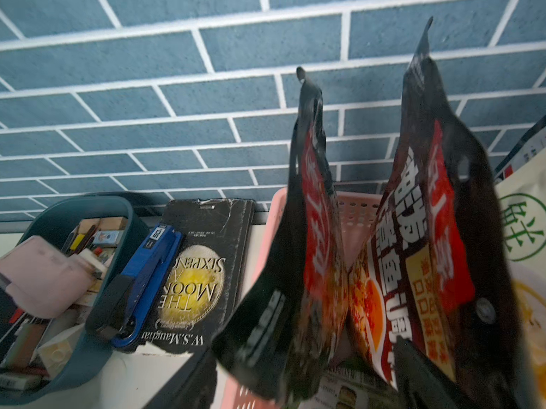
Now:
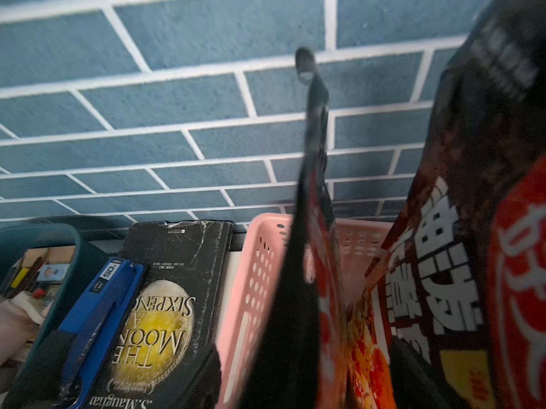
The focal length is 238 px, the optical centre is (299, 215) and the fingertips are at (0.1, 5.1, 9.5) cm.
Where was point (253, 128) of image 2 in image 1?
[282, 117]
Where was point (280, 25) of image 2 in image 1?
[310, 43]
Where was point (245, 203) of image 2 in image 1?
[267, 182]
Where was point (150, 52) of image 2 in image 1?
[216, 59]
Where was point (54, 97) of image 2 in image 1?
[139, 90]
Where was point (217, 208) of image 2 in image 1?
[243, 186]
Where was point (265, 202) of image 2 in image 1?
[284, 182]
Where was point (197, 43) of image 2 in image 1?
[251, 53]
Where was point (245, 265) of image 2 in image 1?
[268, 235]
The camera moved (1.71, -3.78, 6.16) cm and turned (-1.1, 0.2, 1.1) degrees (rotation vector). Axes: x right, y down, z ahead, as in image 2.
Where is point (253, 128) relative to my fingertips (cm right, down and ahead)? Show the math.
Same point in image 1: (282, 117)
Lens distortion: small
Without the rotation = (282, 117) rotated by (1.1, -0.2, -1.1) degrees = (279, 112)
Parallax in x = 279 - 253 = 26 px
Pixels from centre = 279 - 299 = -20 px
Depth = (focal length · move right - pixels from centre · move ahead) / parallax = (238 · 1.71 - (-20) · 6.16) / 26 = (406.98 - (-123.2)) / 26 = 530.18 / 26 = 20.4 cm
Right of the camera ≈ -3.9 cm
Down from the camera ≈ -7.0 cm
Offset = (right, down, depth) - fingertips = (-3.9, -7.0, 20.4) - (0.1, 5.1, 9.5) = (-4.0, -12.1, 10.9) cm
Between the fingers? no
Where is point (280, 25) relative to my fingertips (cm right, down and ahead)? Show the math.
Same point in image 1: (310, 43)
Lens distortion: small
Without the rotation = (310, 43) rotated by (1.1, -0.2, -1.1) degrees = (306, 36)
Parallax in x = 306 - 280 = 26 px
Pixels from centre = 306 - 299 = 7 px
Depth = (focal length · move right - pixels from centre · move ahead) / parallax = (238 · 1.71 - 7 · 6.16) / 26 = (406.98 - 43.12) / 26 = 363.86 / 26 = 14.0 cm
Right of the camera ≈ -1.1 cm
Down from the camera ≈ -10.4 cm
Offset = (right, down, depth) - fingertips = (-1.1, -10.4, 14.0) - (0.1, 5.1, 9.5) = (-1.2, -15.5, 4.5) cm
Between the fingers? no
